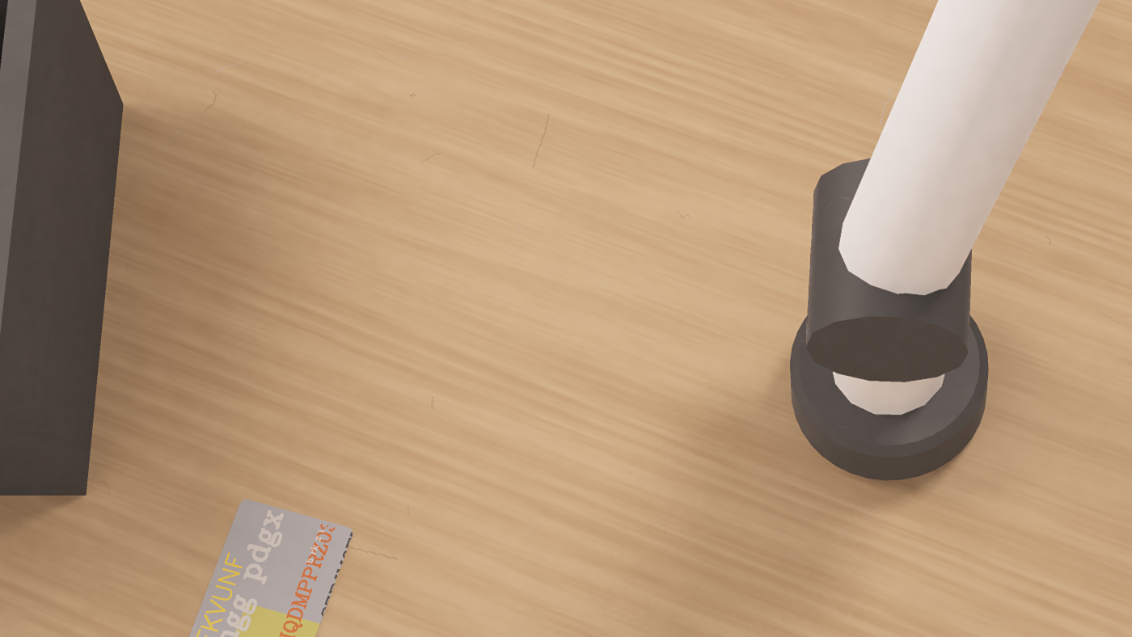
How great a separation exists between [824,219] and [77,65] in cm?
35.4

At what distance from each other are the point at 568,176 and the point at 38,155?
263 mm

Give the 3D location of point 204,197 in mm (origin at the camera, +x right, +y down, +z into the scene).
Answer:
(-169, -57, 1599)

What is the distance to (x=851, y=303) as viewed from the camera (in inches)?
54.22

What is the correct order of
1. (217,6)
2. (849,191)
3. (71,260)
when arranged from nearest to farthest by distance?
(849,191) → (71,260) → (217,6)

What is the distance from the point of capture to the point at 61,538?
5.029ft

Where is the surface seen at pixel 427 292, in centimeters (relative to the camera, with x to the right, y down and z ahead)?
(-6.4, -1.2, 157.0)

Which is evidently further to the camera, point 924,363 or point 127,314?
point 127,314

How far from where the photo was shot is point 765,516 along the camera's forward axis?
151.0 cm

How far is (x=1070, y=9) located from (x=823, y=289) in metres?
0.258

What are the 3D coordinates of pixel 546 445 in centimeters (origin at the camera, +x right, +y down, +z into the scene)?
(-0.9, 5.7, 153.3)

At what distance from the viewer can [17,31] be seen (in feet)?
4.748

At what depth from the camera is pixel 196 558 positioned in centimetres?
152.4

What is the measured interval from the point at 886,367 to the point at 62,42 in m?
0.391

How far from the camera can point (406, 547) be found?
4.980 ft

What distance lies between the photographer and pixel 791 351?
154.3 cm

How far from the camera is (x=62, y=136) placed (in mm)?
1499

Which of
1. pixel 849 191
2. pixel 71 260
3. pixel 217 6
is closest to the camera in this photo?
pixel 849 191

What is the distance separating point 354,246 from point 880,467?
0.270m

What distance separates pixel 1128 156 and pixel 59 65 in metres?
0.487

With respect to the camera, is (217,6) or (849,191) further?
(217,6)

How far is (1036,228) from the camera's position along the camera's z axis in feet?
5.113
